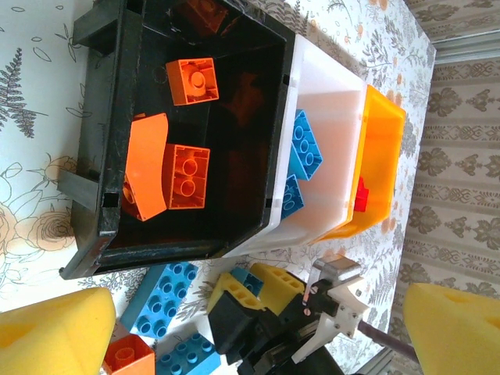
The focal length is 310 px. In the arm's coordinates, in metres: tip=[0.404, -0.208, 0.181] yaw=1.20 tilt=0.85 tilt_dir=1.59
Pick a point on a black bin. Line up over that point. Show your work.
Black bin: pixel (133, 37)
Spot straight below the gripper: (82, 214)
Offset right in the image ≈ 0.006 m
Offset up in the image ≈ 0.096 m
Image right, in the arm's axes = (cos(yaw), sin(yaw)) = (cos(1.20), sin(1.20)) = (0.362, 0.932)
Image up, in the arm's axes = (-sin(yaw), cos(yaw)) = (-0.932, 0.362)
Move = offset right × image right + offset up × image up = 0.006 × (0.362, 0.932) + 0.096 × (-0.932, 0.362) = (-0.087, 0.040) m
New position = tip + move = (0.404, -0.208) + (-0.087, 0.040) = (0.317, -0.168) m
Length of the move = √((-0.087)² + 0.040²) = 0.096 m
Lined up to begin with (within 0.02 m)? 0.096 ≥ 0.02, so no
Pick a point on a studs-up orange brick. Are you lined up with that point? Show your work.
Studs-up orange brick: pixel (191, 77)
Spot straight below the gripper: (82, 214)
Offset right in the image ≈ 0.078 m
Offset up in the image ≈ 0.095 m
Image right, in the arm's axes = (cos(yaw), sin(yaw)) = (cos(1.20), sin(1.20)) = (0.362, 0.932)
Image up, in the arm's axes = (-sin(yaw), cos(yaw)) = (-0.932, 0.362)
Move = offset right × image right + offset up × image up = 0.078 × (0.362, 0.932) + 0.095 × (-0.932, 0.362) = (-0.060, 0.107) m
New position = tip + move = (0.404, -0.208) + (-0.060, 0.107) = (0.344, -0.101) m
Length of the move = √((-0.060)² + 0.107²) = 0.123 m
Lined up (within 0.02 m)? 0.123 ≥ 0.02, so no
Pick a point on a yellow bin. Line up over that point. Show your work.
Yellow bin: pixel (383, 126)
Spot straight below the gripper: (82, 214)
Offset right in the image ≈ 0.347 m
Offset up in the image ≈ 0.061 m
Image right, in the arm's axes = (cos(yaw), sin(yaw)) = (cos(1.20), sin(1.20)) = (0.362, 0.932)
Image up, in the arm's axes = (-sin(yaw), cos(yaw)) = (-0.932, 0.362)
Move = offset right × image right + offset up × image up = 0.347 × (0.362, 0.932) + 0.061 × (-0.932, 0.362) = (0.069, 0.345) m
New position = tip + move = (0.404, -0.208) + (0.069, 0.345) = (0.473, 0.137) m
Length of the move = √(0.069² + 0.345²) = 0.352 m
Lined up to begin with (within 0.02 m)? 0.352 ≥ 0.02, so no
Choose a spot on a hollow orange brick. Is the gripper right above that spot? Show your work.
Hollow orange brick: pixel (129, 357)
Spot straight below the gripper: (82, 214)
Offset right in the image ≈ 0.015 m
Offset up in the image ≈ -0.108 m
Image right, in the arm's axes = (cos(yaw), sin(yaw)) = (cos(1.20), sin(1.20)) = (0.362, 0.932)
Image up, in the arm's axes = (-sin(yaw), cos(yaw)) = (-0.932, 0.362)
Move = offset right × image right + offset up × image up = 0.015 × (0.362, 0.932) + (-0.108) × (-0.932, 0.362) = (0.106, -0.025) m
New position = tip + move = (0.404, -0.208) + (0.106, -0.025) = (0.510, -0.233) m
Length of the move = √(0.106² + (-0.025)²) = 0.109 m
Lined up (within 0.02 m)? 0.109 ≥ 0.02, so no
